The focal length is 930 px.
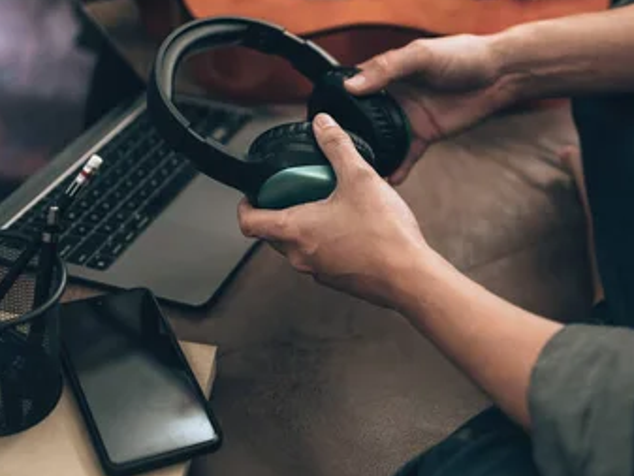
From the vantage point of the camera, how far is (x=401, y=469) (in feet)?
2.31

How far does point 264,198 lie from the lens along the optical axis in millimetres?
735

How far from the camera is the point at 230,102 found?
1.13m

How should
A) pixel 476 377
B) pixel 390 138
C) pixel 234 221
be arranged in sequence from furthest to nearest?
pixel 234 221 → pixel 390 138 → pixel 476 377

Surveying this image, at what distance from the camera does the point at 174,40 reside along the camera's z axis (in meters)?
0.75

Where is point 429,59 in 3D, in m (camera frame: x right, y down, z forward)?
(0.11, -0.18, 0.91)

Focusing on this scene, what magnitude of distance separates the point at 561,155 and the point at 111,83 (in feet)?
1.69

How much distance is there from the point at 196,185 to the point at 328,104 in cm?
22

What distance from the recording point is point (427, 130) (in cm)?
98

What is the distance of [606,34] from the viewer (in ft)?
3.10

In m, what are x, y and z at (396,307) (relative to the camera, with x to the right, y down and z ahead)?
(0.06, 0.05, 0.72)

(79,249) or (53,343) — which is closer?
(53,343)

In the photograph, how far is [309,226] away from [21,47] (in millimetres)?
410

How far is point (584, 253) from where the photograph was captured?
3.20ft

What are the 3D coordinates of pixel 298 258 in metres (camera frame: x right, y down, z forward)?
(-0.01, 0.02, 0.76)

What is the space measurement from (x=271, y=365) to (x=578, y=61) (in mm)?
453

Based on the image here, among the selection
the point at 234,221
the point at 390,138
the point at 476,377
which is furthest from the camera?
the point at 234,221

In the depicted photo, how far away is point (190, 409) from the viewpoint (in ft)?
2.41

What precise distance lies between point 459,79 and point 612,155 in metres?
0.18

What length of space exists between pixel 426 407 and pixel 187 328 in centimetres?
23

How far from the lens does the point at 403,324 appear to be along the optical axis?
87 centimetres

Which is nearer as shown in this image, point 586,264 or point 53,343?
point 53,343

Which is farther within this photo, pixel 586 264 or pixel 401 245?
pixel 586 264
